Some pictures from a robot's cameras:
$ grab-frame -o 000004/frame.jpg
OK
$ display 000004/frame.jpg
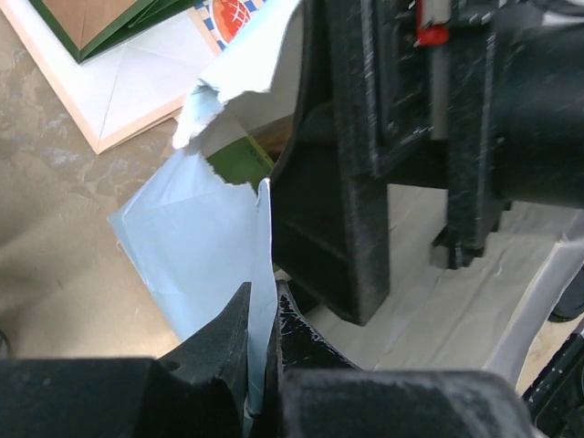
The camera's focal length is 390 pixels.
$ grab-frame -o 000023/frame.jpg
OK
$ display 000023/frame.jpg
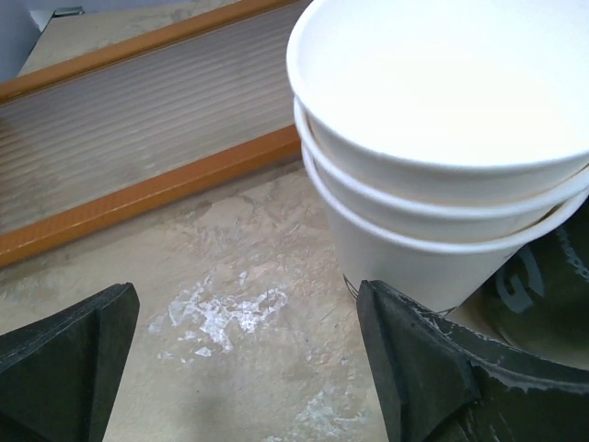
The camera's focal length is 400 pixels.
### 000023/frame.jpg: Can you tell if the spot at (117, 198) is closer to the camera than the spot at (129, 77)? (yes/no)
yes

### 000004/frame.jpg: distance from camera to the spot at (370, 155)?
I'd estimate 0.100 m.

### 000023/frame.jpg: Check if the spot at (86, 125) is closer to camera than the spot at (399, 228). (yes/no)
no

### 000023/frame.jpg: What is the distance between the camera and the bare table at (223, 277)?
Looks like 0.230 m.

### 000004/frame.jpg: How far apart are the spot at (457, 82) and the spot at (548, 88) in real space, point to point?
They're about 0.025 m apart.

